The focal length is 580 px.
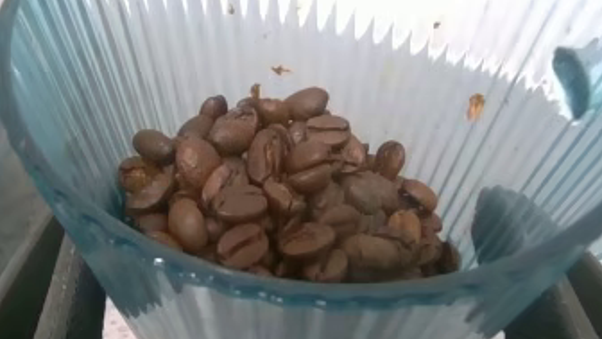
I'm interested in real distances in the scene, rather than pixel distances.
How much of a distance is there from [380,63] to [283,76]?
22mm

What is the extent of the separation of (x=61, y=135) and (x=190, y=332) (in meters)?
0.041

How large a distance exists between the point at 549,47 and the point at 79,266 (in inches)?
3.53

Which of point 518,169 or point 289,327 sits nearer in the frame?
point 289,327

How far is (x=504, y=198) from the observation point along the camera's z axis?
0.382ft

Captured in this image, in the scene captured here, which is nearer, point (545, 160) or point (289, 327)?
point (289, 327)

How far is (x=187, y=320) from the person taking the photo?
0.070 m

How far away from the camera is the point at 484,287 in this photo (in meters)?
0.063

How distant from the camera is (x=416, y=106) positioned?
0.138 metres

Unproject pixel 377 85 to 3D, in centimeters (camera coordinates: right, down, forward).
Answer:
(1.7, -1.9, 14.1)

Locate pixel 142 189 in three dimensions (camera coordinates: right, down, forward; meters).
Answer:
(-0.032, 0.004, 0.116)

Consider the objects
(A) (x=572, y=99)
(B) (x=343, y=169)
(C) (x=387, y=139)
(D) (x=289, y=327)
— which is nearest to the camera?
(D) (x=289, y=327)

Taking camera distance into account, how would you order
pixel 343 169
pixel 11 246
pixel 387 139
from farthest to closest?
pixel 11 246 > pixel 387 139 > pixel 343 169

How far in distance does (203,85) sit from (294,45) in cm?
2.3

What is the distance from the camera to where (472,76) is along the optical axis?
12.5cm

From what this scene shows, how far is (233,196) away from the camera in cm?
11.3

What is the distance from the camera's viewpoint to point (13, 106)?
73 mm

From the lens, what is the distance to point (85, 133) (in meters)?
0.102

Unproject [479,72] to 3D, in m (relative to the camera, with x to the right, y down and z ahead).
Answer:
(0.036, -0.019, 0.123)

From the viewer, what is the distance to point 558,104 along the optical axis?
106 mm

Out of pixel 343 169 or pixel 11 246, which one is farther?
pixel 11 246

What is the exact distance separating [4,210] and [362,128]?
0.581 ft
